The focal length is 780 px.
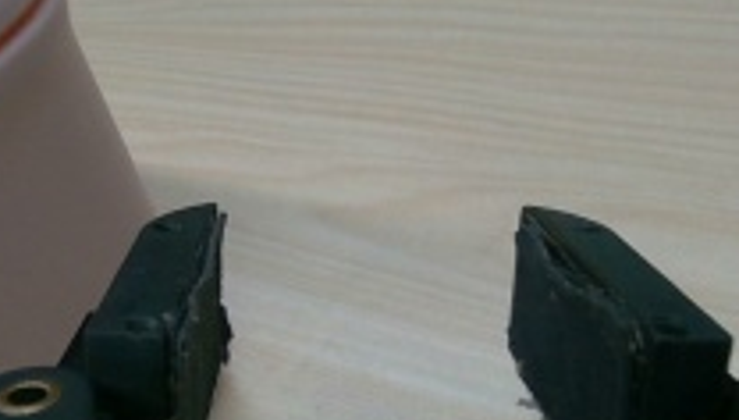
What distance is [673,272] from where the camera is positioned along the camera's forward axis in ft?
0.752

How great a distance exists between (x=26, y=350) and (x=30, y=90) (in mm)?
50

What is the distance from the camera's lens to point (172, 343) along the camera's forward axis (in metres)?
0.071

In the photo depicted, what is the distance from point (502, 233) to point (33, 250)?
149mm

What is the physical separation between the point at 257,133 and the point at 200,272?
0.218m

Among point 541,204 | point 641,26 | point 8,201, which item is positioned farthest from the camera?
point 641,26

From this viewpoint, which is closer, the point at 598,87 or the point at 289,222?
the point at 289,222

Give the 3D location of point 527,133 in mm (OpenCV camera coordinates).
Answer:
(55, -27, 277)

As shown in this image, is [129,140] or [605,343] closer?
[605,343]

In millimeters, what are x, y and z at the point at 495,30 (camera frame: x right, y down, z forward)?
(51, -73, 321)

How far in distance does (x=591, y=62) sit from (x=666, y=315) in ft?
0.780

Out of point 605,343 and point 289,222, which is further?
point 289,222

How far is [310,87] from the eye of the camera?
31.4cm

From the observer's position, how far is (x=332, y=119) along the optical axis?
0.298 metres

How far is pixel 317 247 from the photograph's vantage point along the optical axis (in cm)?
25.4

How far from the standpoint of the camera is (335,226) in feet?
0.852

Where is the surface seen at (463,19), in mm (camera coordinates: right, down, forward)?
(39, -80, 330)

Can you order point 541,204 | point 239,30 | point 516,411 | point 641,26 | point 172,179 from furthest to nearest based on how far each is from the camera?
point 239,30 > point 641,26 > point 172,179 > point 541,204 > point 516,411

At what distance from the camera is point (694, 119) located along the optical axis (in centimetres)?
27.0

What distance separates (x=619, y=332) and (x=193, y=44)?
0.305 meters

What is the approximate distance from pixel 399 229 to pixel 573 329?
0.559ft

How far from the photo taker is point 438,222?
0.254 m

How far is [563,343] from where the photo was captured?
87 millimetres
